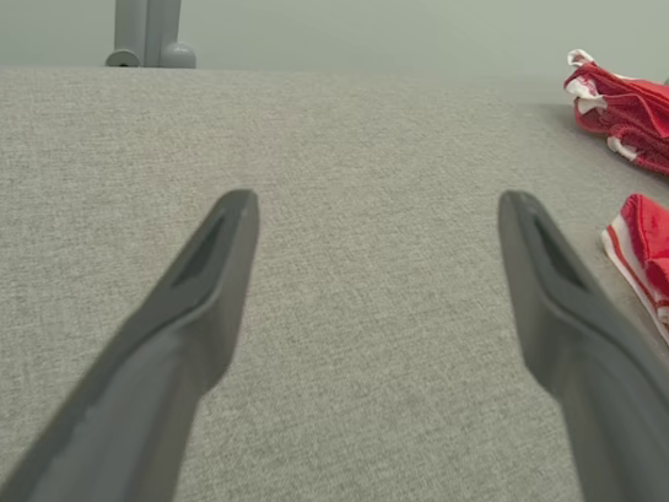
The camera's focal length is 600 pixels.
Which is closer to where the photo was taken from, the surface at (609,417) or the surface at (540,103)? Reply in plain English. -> The surface at (609,417), it seems.
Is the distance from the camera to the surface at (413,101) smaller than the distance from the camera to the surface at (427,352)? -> no
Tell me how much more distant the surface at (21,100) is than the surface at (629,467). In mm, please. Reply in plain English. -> Estimated 212 millimetres.
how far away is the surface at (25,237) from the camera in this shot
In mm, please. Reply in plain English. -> 221 millimetres from the camera.
